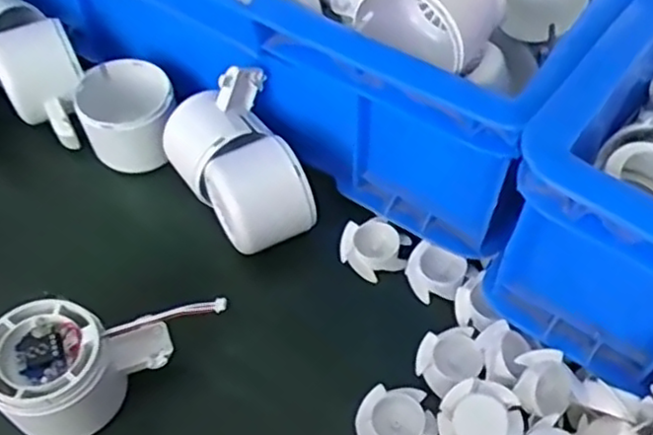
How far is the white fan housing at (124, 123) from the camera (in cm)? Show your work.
Edges: (124, 59), (124, 174)
True size ~ 7.4 cm
Size in pixels = 174 - 59 = 115 px
Focal length ~ 680 px
Depth = focal length * true size / size in pixels = 680 * 7.4 / 115 = 43.8 cm
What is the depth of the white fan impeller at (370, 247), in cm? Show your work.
Edges: (339, 244), (410, 244)
True size ~ 4.3 cm
Size in pixels = 410 - 339 = 71 px
Depth = focal length * true size / size in pixels = 680 * 4.3 / 71 = 41.2 cm
